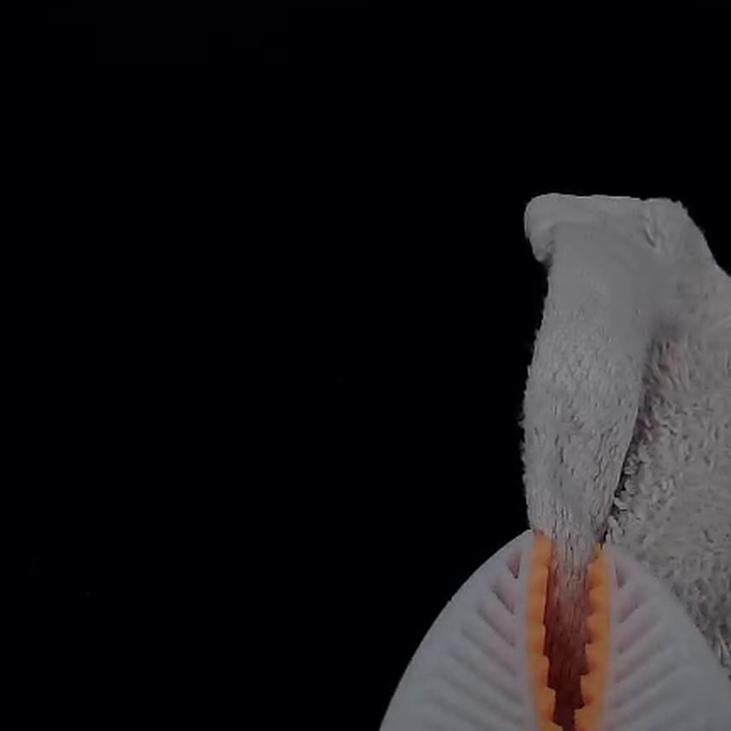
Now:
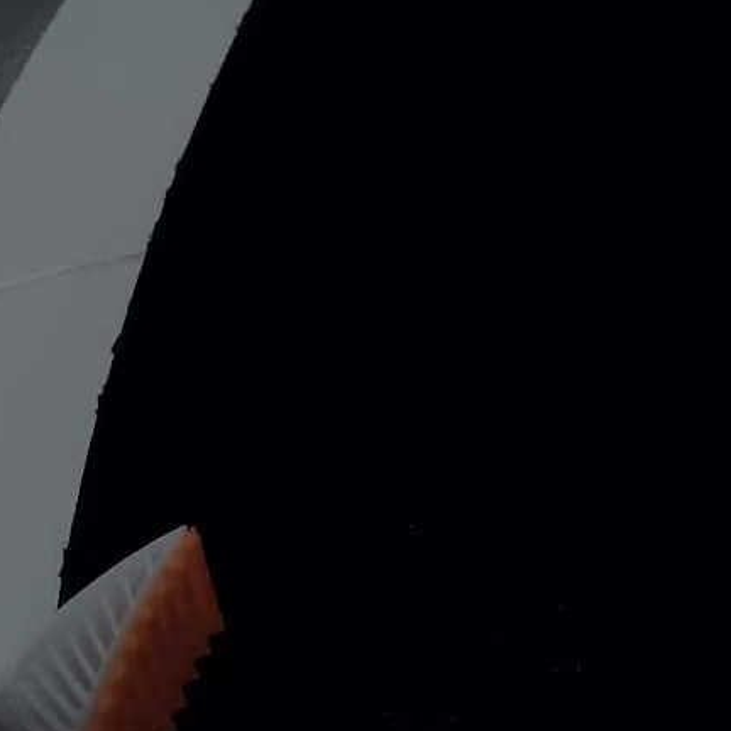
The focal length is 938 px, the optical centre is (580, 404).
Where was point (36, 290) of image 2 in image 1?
out of view
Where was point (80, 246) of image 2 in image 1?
out of view
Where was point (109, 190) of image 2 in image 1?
out of view
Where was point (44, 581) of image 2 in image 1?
out of view
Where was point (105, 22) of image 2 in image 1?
out of view
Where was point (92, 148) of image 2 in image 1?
out of view
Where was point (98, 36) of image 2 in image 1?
out of view
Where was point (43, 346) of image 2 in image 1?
out of view
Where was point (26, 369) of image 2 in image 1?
out of view
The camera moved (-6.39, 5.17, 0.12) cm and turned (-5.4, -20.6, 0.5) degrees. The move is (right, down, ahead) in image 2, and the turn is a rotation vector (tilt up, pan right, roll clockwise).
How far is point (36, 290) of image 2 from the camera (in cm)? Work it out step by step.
Same point in image 1: out of view, so can't triangulate
Depth ~ 31.6 cm
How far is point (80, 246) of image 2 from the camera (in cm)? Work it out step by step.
Same point in image 1: out of view, so can't triangulate
Depth ~ 32.0 cm
